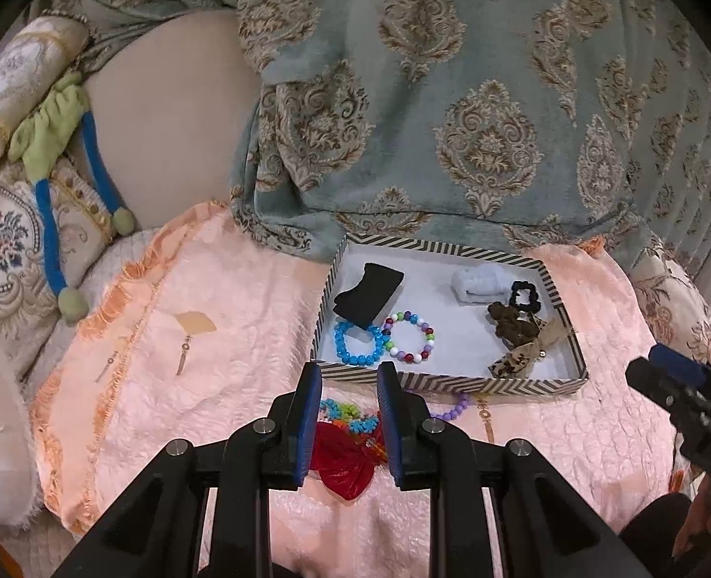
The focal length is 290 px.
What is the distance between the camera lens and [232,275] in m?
0.418

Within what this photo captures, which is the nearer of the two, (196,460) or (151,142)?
(196,460)

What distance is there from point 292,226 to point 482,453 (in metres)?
0.470

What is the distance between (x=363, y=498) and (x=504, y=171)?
21.19 inches

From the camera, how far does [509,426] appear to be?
25.6cm

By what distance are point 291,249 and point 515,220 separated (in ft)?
1.357

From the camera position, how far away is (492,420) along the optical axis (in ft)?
0.869

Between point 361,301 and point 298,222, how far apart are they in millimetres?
220

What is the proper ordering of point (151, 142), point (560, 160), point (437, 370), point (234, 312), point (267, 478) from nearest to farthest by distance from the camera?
point (267, 478)
point (437, 370)
point (234, 312)
point (560, 160)
point (151, 142)

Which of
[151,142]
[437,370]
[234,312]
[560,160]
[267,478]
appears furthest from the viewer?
[151,142]

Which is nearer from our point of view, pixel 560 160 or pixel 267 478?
pixel 267 478

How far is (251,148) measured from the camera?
17.32 inches

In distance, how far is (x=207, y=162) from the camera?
20.33 inches

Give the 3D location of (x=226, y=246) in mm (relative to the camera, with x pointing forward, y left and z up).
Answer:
(471, 227, 75)

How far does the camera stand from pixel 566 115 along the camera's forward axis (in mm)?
345

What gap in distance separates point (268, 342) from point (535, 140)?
564 mm

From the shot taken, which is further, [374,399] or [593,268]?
[593,268]

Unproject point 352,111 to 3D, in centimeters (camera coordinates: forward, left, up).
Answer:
(42.5, 0.4, 30.1)

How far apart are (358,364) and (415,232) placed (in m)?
0.263

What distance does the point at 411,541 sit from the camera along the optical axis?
0.585 feet

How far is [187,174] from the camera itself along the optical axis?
1.739ft

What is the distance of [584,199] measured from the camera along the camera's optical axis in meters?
0.457

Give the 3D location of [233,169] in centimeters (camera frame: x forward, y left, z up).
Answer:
(45.0, 21.3, 21.2)
